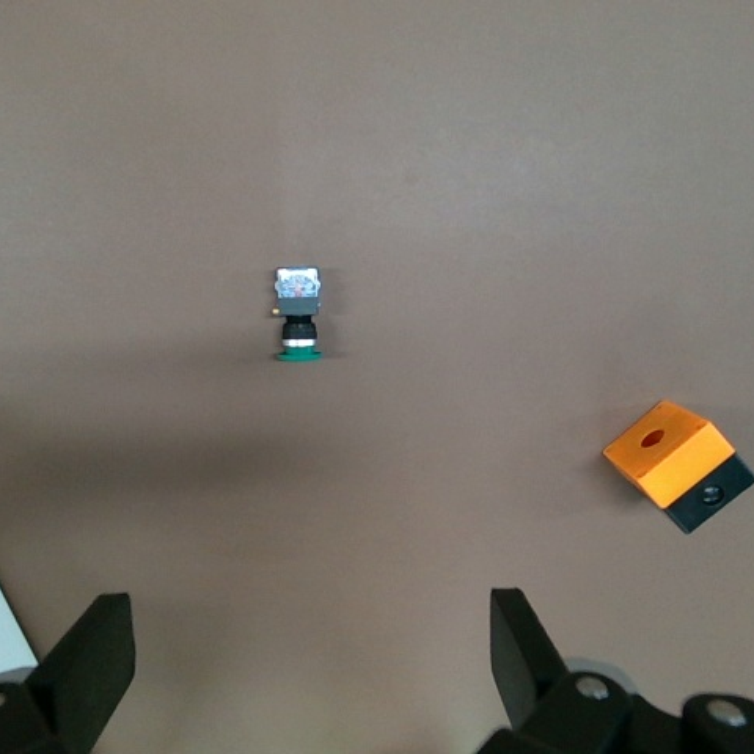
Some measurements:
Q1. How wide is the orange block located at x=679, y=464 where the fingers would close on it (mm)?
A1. Something like 95 millimetres.

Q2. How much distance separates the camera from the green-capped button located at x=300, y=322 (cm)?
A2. Estimated at 50.7 centimetres.

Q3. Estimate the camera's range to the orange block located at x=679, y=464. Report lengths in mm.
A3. The camera is 474 millimetres from the orange block located at x=679, y=464.

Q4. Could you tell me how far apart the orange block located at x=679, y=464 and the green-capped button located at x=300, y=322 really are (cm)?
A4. Straight line: 32.2 centimetres.

